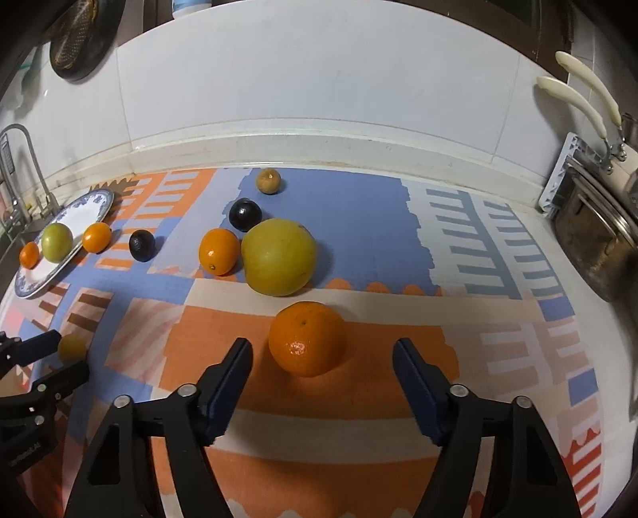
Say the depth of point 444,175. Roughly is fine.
Around 30 cm.
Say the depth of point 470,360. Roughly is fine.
Around 13 cm.
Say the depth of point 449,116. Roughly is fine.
Around 25 cm.
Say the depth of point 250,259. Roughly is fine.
Around 14 cm.
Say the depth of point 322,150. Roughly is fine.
Around 29 cm.
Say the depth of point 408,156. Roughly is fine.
Around 29 cm.
